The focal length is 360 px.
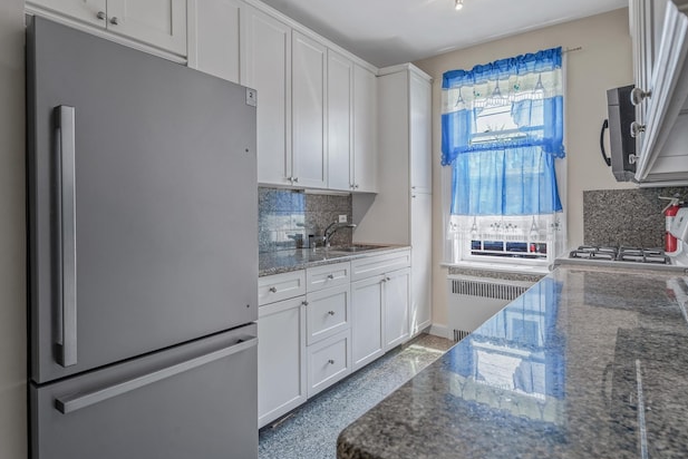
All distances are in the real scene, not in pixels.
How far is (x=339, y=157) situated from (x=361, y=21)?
1056mm

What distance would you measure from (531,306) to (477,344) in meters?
0.41

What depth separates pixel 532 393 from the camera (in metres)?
0.51

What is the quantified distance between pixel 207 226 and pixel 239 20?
4.47 ft

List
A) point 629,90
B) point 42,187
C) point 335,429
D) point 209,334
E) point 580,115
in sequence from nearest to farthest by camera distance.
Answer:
point 42,187 → point 209,334 → point 629,90 → point 335,429 → point 580,115

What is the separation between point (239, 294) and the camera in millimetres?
1554

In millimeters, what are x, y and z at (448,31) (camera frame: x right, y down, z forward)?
(868, -1639, 3005)

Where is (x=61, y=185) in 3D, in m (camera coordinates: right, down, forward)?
(-0.80, -0.12, 1.04)

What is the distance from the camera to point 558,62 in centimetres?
287

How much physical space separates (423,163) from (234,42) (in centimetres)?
194

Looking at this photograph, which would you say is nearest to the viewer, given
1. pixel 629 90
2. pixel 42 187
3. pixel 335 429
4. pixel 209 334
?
pixel 42 187

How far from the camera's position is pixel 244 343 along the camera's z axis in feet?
4.97

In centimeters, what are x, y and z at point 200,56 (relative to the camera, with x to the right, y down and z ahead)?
(-74, -90, 189)

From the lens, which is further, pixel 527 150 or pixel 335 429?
pixel 527 150

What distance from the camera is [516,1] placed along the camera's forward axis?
8.45 feet

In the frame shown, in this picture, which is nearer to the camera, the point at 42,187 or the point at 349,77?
the point at 42,187

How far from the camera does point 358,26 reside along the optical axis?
9.45ft

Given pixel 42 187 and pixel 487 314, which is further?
pixel 487 314

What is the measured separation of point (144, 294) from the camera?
1225mm

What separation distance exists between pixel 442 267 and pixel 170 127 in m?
2.81

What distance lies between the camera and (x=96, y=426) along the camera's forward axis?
1108mm

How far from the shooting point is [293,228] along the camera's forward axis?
9.55 feet

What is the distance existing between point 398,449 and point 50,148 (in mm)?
1186
